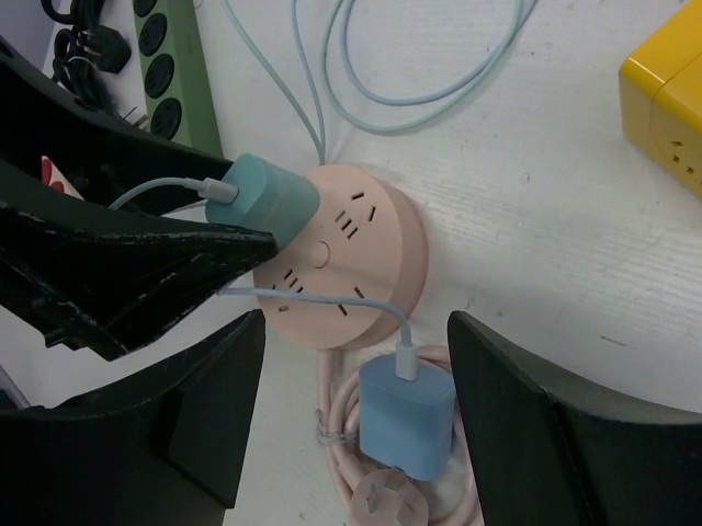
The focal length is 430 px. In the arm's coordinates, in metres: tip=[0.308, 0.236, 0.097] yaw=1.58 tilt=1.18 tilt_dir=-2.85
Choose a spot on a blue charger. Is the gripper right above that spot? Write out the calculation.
Blue charger: pixel (406, 424)
Going straight down, the gripper lands at: (414, 329)
Offset right in the picture ≈ -0.008 m
Offset up in the picture ≈ -0.040 m
Picture right, in the arm's axes = (cos(yaw), sin(yaw)) = (cos(1.58), sin(1.58)) = (-0.009, 1.000)
Picture up, in the arm's axes = (-sin(yaw), cos(yaw)) = (-1.000, -0.009)
Move = offset right × picture right + offset up × picture up = -0.008 × (-0.009, 1.000) + (-0.040) × (-1.000, -0.009) = (0.040, -0.008) m
Target = tip + move = (0.308, 0.236) + (0.040, -0.008) = (0.348, 0.228) m
Distance to move = √(0.040² + (-0.008)²) = 0.041 m
Lined up (within 0.02 m)? 0.041 ≥ 0.02, so no
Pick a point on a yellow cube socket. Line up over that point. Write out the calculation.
Yellow cube socket: pixel (661, 73)
Going straight down, the gripper lands at: (414, 329)
Offset right in the picture ≈ 0.098 m
Offset up in the picture ≈ 0.072 m
Picture right, in the arm's axes = (cos(yaw), sin(yaw)) = (cos(1.58), sin(1.58)) = (-0.009, 1.000)
Picture up, in the arm's axes = (-sin(yaw), cos(yaw)) = (-1.000, -0.009)
Move = offset right × picture right + offset up × picture up = 0.098 × (-0.009, 1.000) + 0.072 × (-1.000, -0.009) = (-0.073, 0.097) m
Target = tip + move = (0.308, 0.236) + (-0.073, 0.097) = (0.235, 0.333) m
Distance to move = √((-0.073)² + 0.097²) = 0.121 m
Lined up before moving (within 0.02 m)? 0.121 ≥ 0.02, so no
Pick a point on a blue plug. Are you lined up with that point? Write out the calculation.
Blue plug: pixel (276, 202)
Going straight down, the gripper lands at: (414, 329)
Offset right in the picture ≈ -0.057 m
Offset up in the picture ≈ 0.063 m
Picture right, in the arm's axes = (cos(yaw), sin(yaw)) = (cos(1.58), sin(1.58)) = (-0.009, 1.000)
Picture up, in the arm's axes = (-sin(yaw), cos(yaw)) = (-1.000, -0.009)
Move = offset right × picture right + offset up × picture up = -0.057 × (-0.009, 1.000) + 0.063 × (-1.000, -0.009) = (-0.062, -0.058) m
Target = tip + move = (0.308, 0.236) + (-0.062, -0.058) = (0.246, 0.178) m
Distance to move = √((-0.062)² + (-0.058)²) = 0.085 m
Lined up (within 0.02 m)? 0.085 ≥ 0.02, so no
